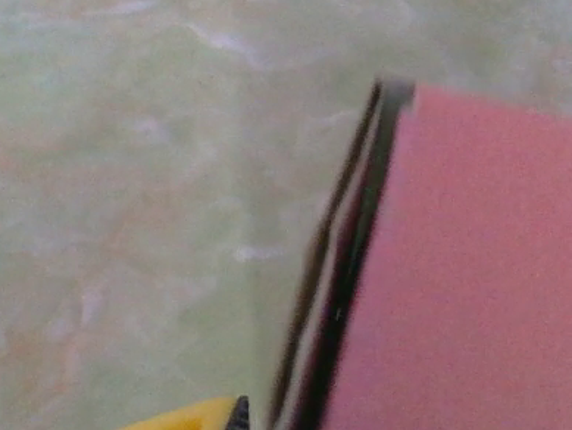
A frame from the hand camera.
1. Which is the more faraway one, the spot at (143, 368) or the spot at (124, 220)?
The spot at (124, 220).
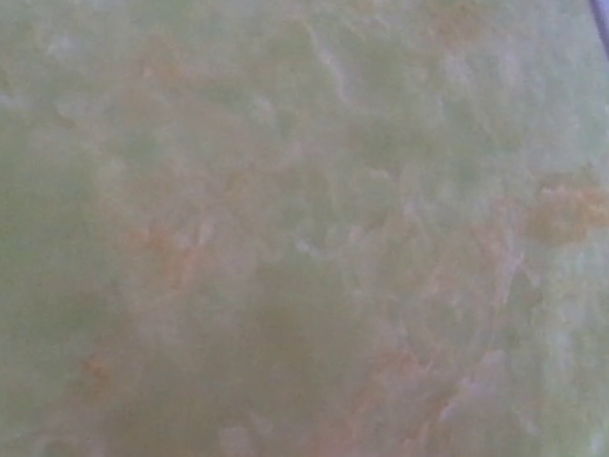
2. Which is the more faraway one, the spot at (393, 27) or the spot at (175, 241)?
The spot at (393, 27).
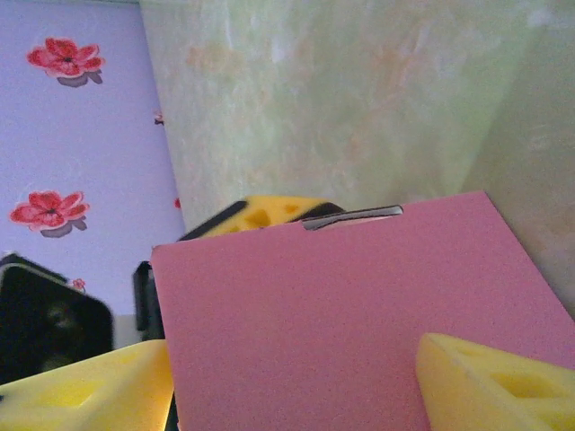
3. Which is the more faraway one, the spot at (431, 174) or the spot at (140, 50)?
The spot at (140, 50).
